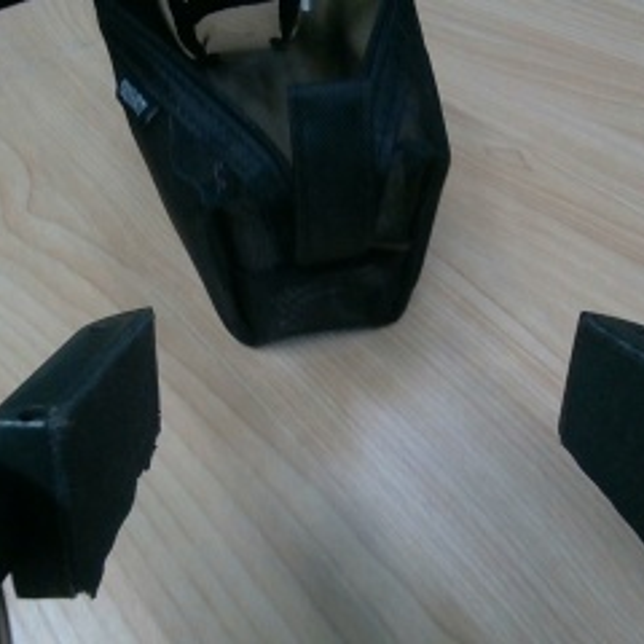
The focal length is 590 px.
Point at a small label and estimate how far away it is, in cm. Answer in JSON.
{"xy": [135, 100], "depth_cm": 15.8}
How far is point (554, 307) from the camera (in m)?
0.19
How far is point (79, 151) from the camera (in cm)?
26.0
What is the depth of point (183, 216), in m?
0.15
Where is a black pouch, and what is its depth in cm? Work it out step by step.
Location: (229, 138)
Edge pixels: (153, 176), (444, 131)
Size in the image = √((444 - 153)² + (176 - 131)²) = 294 px
Physical size ≈ 7.7 cm
Distance from the camera = focal length × physical size / size in the image = 590 × 7.7 / 294 = 15.5 cm
